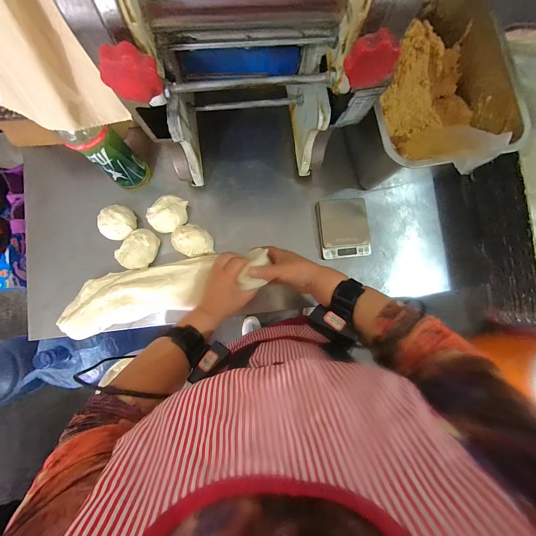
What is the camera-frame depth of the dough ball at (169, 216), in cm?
48.1
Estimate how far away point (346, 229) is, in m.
0.495
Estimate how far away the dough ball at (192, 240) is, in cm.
47.8
